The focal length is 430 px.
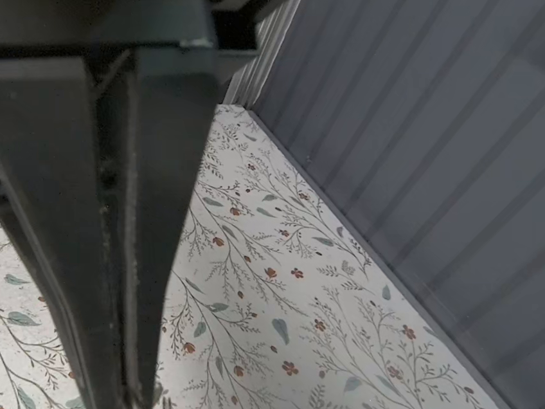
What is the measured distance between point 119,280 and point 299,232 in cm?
57.6

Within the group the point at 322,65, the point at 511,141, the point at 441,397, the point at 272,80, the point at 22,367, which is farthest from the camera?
the point at 272,80

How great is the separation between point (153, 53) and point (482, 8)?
25.15 inches

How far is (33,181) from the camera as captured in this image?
0.224 feet

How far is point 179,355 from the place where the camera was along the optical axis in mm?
415

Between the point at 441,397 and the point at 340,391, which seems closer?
the point at 340,391

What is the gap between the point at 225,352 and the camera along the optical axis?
44.6 cm

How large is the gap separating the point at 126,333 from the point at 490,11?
0.65 m

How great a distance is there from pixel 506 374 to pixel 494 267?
0.396 feet

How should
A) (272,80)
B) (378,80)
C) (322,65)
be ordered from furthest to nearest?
1. (272,80)
2. (322,65)
3. (378,80)

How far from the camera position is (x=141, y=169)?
8.2 centimetres

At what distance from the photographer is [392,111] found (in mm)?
723

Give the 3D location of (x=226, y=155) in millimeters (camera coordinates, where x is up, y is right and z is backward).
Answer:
(75, -81, -735)

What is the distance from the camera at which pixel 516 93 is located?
60.9 cm

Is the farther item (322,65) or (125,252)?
(322,65)

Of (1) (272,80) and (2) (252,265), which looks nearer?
(2) (252,265)

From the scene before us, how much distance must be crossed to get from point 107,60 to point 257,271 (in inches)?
19.38

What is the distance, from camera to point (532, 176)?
1.966ft

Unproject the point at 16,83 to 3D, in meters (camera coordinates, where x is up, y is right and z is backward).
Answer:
(0.019, -0.042, -0.064)

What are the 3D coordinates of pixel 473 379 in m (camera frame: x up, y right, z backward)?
(-0.195, 0.224, -0.596)

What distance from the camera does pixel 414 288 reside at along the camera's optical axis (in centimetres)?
70.2

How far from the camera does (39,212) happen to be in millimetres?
70

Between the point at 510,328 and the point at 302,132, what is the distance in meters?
0.42
